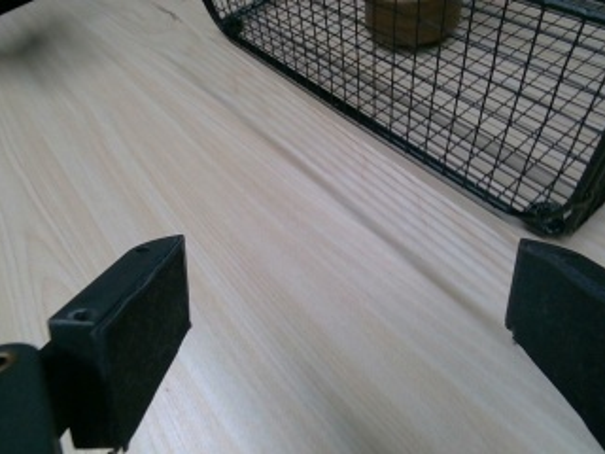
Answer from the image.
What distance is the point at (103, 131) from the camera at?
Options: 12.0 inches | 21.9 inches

12.0 inches

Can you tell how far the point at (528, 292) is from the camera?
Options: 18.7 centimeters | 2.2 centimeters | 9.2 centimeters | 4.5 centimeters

9.2 centimeters

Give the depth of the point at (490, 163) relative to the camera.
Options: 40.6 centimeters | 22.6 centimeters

22.6 centimeters

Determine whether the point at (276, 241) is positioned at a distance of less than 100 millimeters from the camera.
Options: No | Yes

No

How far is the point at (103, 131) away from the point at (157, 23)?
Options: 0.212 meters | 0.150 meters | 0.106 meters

0.150 meters

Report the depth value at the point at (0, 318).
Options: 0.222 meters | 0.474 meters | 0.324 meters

0.222 meters

